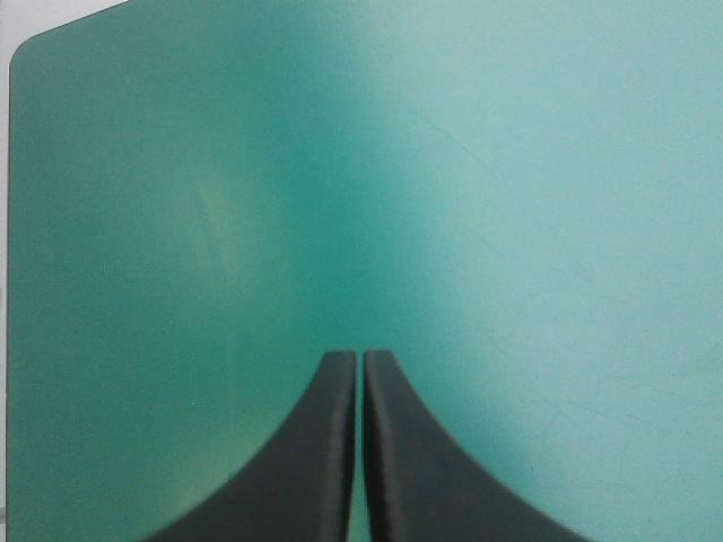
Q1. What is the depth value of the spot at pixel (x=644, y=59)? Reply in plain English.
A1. The camera sees the spot at pixel (x=644, y=59) at a depth of 44.1 cm.

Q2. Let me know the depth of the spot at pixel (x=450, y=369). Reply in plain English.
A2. The camera sees the spot at pixel (x=450, y=369) at a depth of 39.6 cm.

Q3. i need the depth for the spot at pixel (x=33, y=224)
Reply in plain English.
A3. From the viewpoint of this photo, the spot at pixel (x=33, y=224) is 52.8 cm away.

